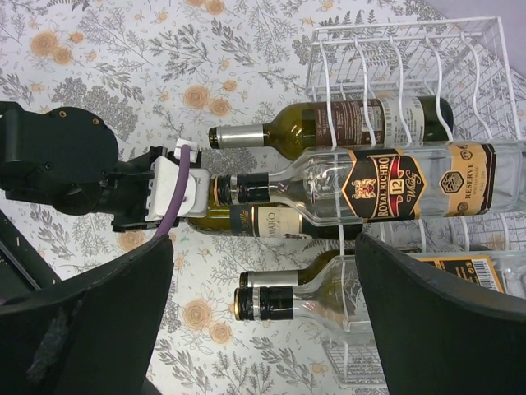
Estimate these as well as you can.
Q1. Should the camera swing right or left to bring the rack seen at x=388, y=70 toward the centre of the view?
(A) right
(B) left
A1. A

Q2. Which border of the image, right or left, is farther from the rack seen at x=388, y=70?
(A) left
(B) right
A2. A

